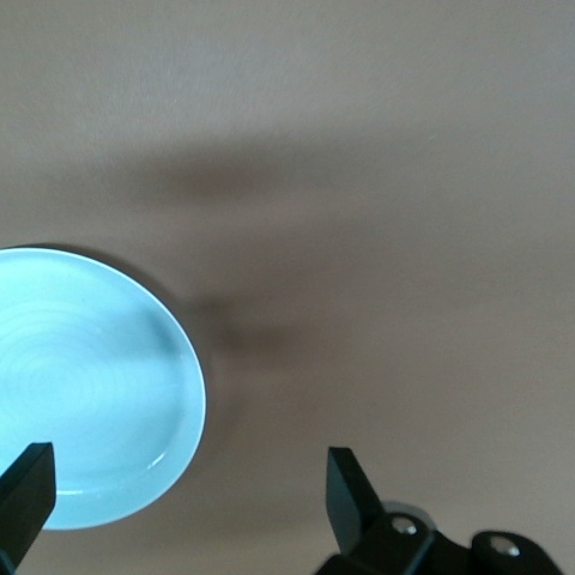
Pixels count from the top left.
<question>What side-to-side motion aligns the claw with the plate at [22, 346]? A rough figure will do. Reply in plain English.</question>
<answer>Something like 11 centimeters left.</answer>
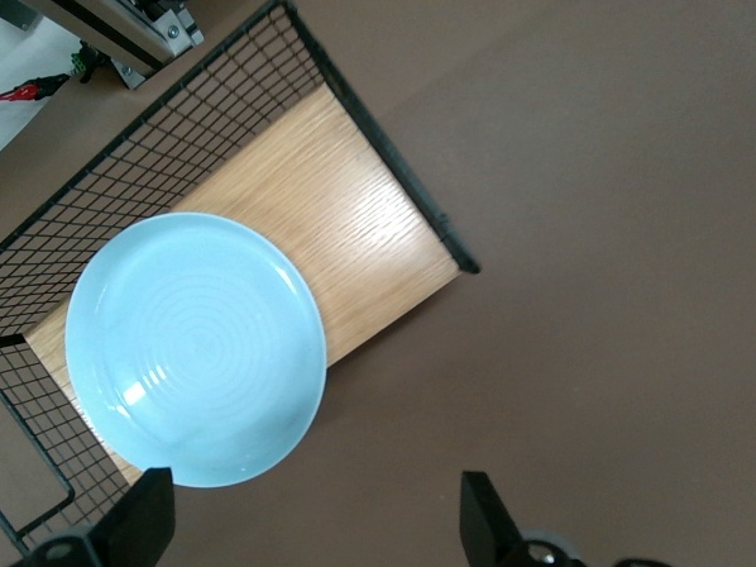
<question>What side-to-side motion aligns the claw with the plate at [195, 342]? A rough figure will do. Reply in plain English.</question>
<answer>Something like 10 centimeters left.</answer>
